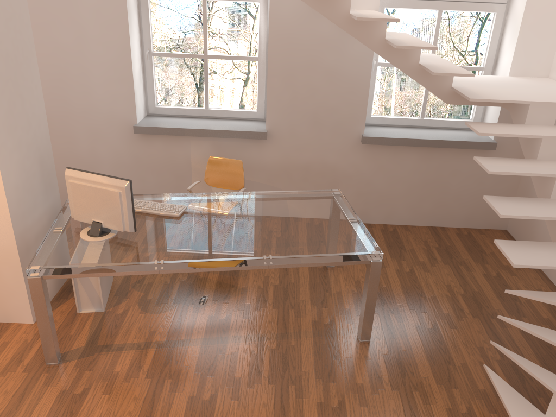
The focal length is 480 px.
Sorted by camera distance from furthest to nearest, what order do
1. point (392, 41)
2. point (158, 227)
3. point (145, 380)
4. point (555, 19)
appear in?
point (555, 19) → point (392, 41) → point (158, 227) → point (145, 380)

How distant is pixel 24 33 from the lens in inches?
128

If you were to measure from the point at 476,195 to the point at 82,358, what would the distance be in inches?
160

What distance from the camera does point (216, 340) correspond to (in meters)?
3.47

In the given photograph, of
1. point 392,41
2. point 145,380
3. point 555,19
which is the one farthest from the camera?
point 555,19

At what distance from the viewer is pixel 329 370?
3.25m

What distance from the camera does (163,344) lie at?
3415 mm

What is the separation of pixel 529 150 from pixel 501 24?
1805mm

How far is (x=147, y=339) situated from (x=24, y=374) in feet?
2.61

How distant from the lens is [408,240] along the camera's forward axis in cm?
497

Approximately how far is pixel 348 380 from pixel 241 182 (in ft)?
6.88

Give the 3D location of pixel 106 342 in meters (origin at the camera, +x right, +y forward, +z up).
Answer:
(-1.22, 3.41, -0.95)

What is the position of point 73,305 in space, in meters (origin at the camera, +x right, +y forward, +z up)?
(-1.60, 3.77, -0.76)

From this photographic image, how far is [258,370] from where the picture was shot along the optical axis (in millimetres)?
3224

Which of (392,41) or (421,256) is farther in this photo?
(421,256)

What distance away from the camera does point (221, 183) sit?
15.1ft

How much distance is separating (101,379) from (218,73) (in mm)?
4682

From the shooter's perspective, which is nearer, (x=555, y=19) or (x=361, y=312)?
(x=361, y=312)

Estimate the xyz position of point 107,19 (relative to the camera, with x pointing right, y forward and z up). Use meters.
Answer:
(-1.57, 4.45, 1.74)

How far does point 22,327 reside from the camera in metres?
3.52

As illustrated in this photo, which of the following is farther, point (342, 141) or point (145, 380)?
point (342, 141)

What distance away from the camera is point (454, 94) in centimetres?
401

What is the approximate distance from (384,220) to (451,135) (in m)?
1.12
